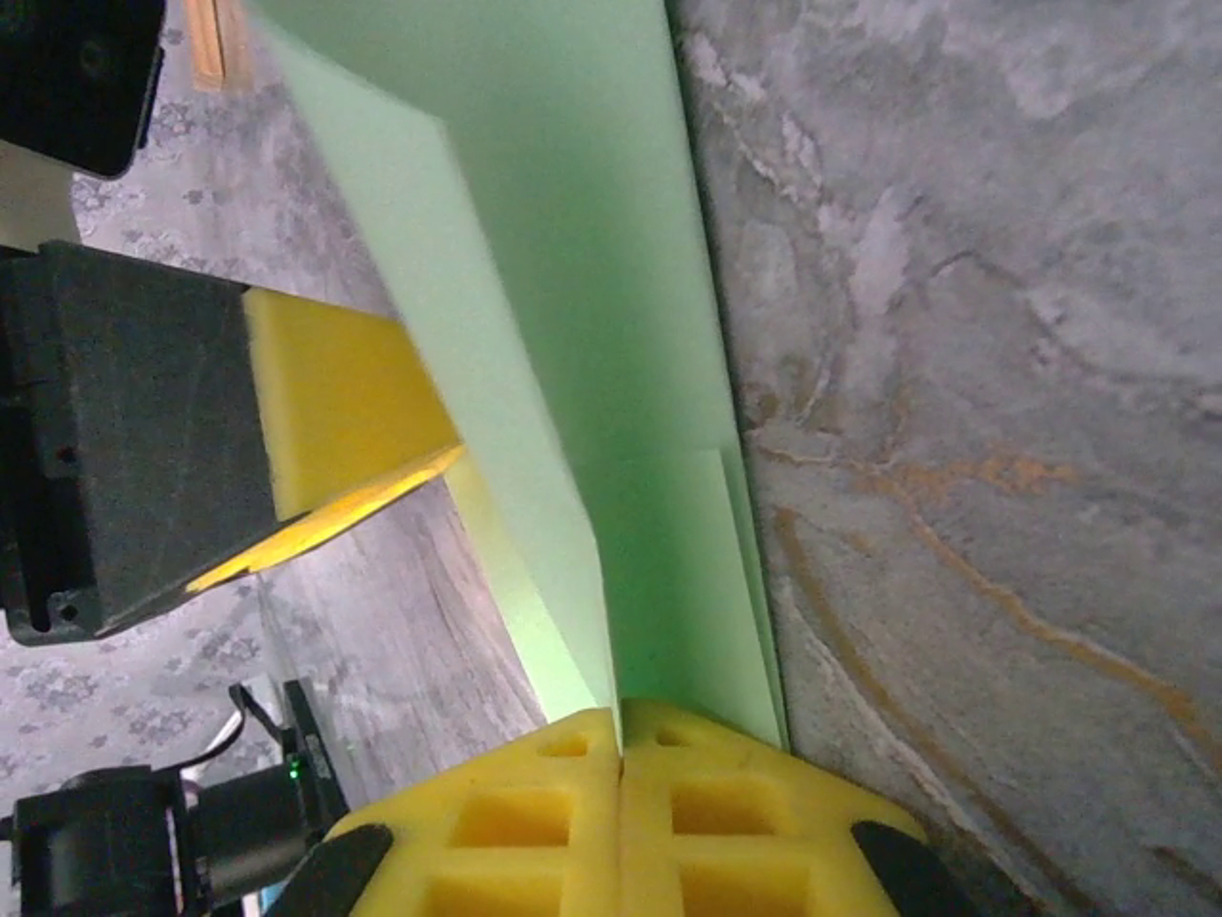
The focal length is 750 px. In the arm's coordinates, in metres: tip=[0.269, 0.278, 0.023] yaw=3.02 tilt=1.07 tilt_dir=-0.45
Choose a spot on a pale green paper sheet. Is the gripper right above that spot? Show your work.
Pale green paper sheet: at (503, 142)
Where the gripper would land: (683, 721)
Offset right in the image ~ -0.009 m
Offset up in the image ~ 0.072 m
Image right, in the arm's axes = (cos(yaw), sin(yaw)) = (cos(3.02), sin(3.02)) = (-0.993, 0.121)
Image up, in the arm's axes = (-sin(yaw), cos(yaw)) = (-0.121, -0.993)
Move = offset right * image right + offset up * image up = -0.009 * (-0.993, 0.121) + 0.072 * (-0.121, -0.993) = (0.000, -0.073) m
New position = tip + move = (0.269, 0.278) + (0.000, -0.073) = (0.269, 0.205) m
Distance to move = sqrt(0.000**2 + (-0.073)**2) = 0.073 m
Lined up (within 0.02 m)? 0.073 >= 0.02, so no
